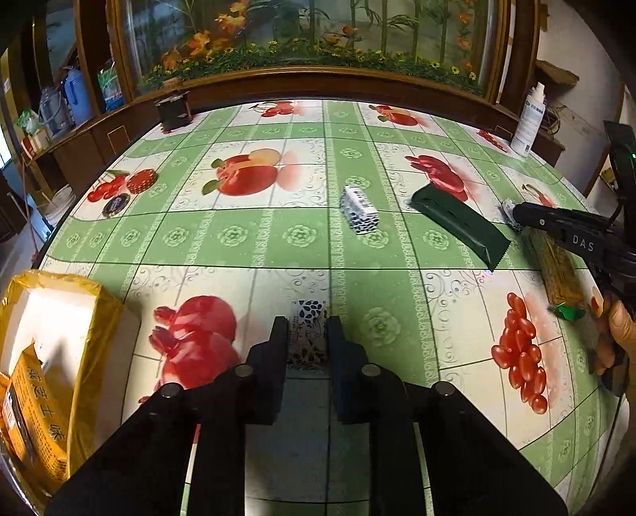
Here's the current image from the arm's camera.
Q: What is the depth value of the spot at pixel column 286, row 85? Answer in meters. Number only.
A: 0.836
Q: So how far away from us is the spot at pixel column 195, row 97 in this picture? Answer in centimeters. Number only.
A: 83.6
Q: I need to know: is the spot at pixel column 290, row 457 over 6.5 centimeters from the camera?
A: Yes
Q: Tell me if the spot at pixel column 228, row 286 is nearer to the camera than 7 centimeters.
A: No
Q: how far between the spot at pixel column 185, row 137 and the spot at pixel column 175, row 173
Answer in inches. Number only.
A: 4.3
